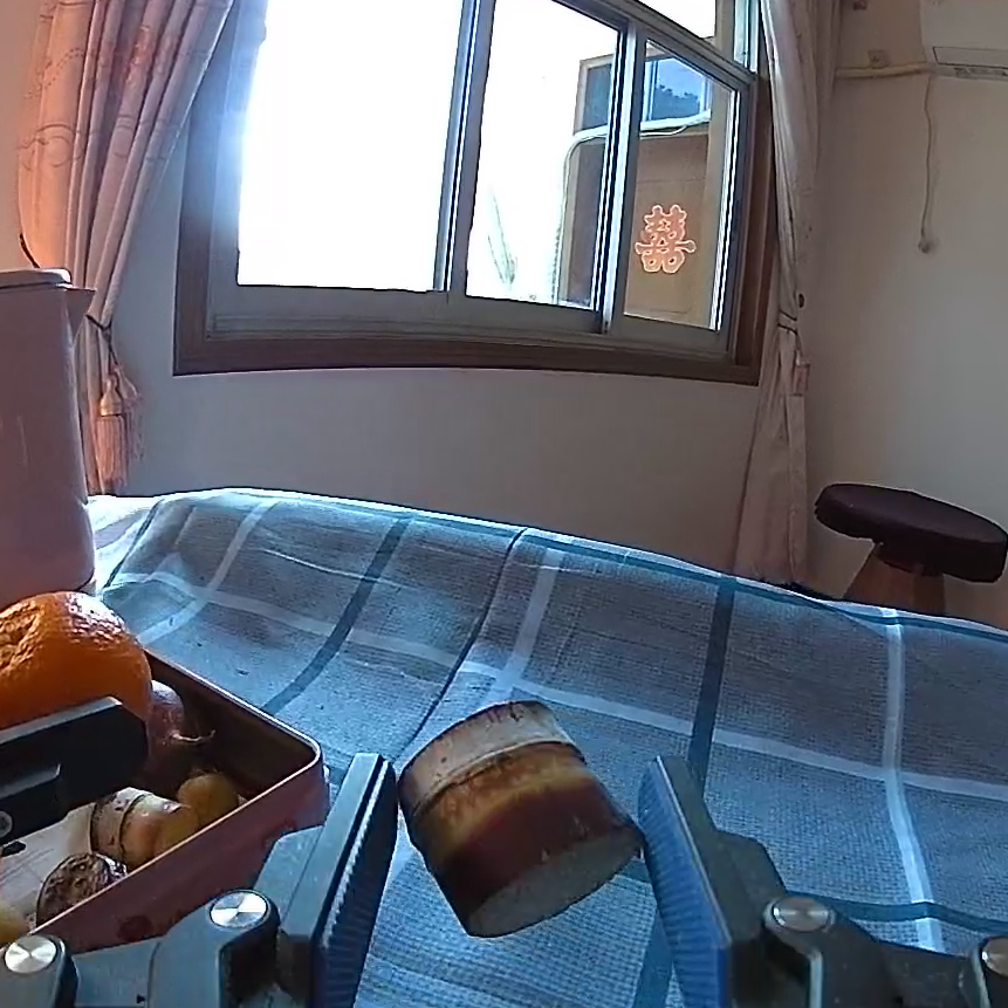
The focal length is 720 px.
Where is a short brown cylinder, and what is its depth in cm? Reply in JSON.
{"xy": [520, 818], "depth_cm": 10.5}
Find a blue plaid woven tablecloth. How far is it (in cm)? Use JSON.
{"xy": [740, 719], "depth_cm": 35.1}
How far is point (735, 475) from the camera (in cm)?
231.9
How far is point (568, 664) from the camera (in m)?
0.382
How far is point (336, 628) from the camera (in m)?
0.405
